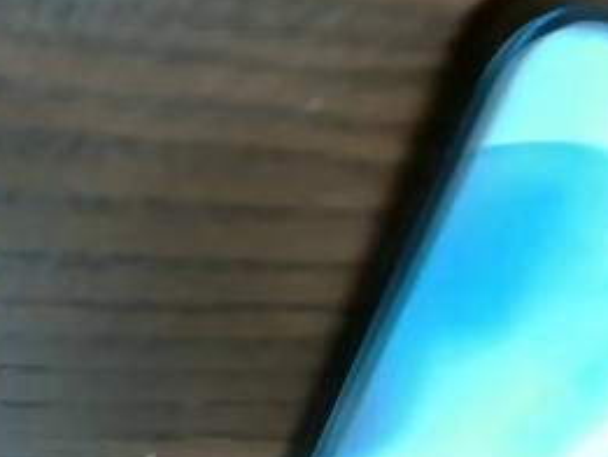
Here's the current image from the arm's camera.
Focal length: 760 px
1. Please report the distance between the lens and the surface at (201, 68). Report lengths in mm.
84 mm.
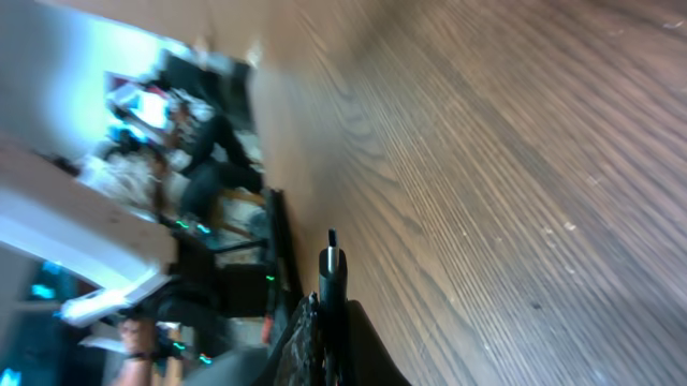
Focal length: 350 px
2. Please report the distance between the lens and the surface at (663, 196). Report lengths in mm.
129 mm.
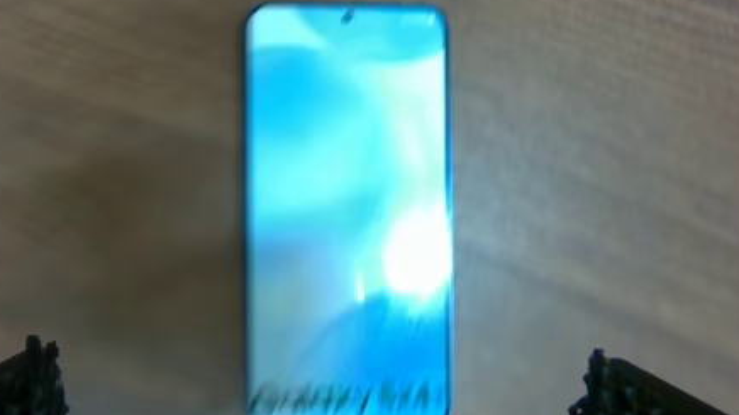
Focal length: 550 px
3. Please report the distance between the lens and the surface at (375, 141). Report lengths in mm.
196 mm.
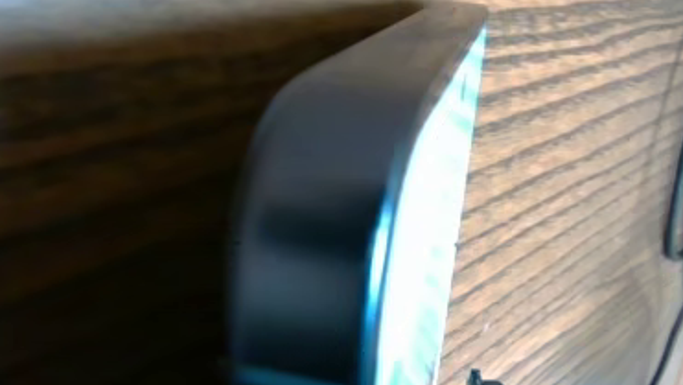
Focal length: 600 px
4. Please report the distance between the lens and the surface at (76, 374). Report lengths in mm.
66 mm.
